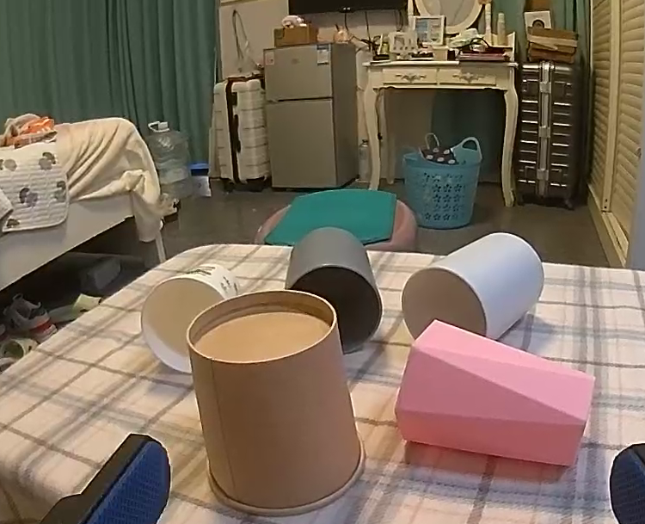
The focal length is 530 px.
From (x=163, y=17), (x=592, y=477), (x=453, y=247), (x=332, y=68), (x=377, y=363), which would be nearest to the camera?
(x=592, y=477)

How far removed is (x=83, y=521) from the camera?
0.077m

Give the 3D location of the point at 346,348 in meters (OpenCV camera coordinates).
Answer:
(0.017, 0.064, 0.387)

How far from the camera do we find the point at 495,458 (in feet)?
0.865

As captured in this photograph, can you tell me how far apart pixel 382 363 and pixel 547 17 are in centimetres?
268.3

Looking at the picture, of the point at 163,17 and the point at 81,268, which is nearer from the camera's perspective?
the point at 81,268

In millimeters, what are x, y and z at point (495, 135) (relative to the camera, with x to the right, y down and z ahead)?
(884, -667, 2602)

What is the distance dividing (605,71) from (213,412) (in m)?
2.363

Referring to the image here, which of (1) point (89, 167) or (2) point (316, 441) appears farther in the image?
(1) point (89, 167)

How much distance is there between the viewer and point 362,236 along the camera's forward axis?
0.764 meters

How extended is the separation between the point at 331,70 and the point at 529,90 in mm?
1022

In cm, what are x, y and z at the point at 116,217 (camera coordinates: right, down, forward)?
(-71.7, -15.9, 174.5)

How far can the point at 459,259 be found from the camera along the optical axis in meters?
0.357

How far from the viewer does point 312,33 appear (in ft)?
9.045

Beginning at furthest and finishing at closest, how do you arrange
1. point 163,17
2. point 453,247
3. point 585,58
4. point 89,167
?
point 163,17 → point 585,58 → point 453,247 → point 89,167

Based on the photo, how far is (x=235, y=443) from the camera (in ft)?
0.768

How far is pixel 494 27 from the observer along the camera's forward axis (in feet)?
8.252

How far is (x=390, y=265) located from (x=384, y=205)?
0.385 meters

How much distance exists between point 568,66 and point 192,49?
242.8cm

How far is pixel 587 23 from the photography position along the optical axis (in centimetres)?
234.6

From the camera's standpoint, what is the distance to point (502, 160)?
243.2 centimetres

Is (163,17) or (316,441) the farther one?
(163,17)

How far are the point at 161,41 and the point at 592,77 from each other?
9.250 feet
